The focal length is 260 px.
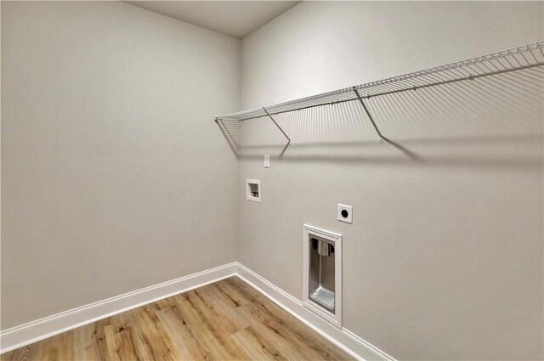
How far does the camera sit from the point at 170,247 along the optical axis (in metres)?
2.36

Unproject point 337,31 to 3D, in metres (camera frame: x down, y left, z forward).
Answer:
(-0.98, -0.43, 1.70)

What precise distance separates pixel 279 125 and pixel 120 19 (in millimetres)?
1480

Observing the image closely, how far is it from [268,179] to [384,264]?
3.91 feet

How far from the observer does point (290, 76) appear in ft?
6.77

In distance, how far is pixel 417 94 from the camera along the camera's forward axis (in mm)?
1320

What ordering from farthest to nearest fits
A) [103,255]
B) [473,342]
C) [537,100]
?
[103,255]
[473,342]
[537,100]

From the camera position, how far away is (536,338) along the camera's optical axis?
104 cm

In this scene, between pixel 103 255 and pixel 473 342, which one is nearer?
pixel 473 342

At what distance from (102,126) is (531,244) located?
2.61 m

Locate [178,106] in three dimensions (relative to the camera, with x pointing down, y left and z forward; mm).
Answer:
(-667, 839, 2318)

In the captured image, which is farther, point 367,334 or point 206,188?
point 206,188

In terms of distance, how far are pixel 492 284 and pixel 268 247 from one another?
1614 millimetres

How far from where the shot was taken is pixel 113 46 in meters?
1.98

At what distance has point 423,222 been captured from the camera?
1.33m

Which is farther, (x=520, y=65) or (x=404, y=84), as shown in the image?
(x=404, y=84)

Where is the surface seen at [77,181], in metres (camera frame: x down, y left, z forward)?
(0.01, 1.44, 1.90)

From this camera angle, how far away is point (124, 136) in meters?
2.07

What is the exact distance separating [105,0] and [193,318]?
2.52 m

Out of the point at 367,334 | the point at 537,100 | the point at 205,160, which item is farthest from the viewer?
the point at 205,160

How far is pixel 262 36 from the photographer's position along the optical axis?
236 cm

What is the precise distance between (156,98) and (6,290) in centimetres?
170

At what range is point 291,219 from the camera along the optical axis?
6.97 ft
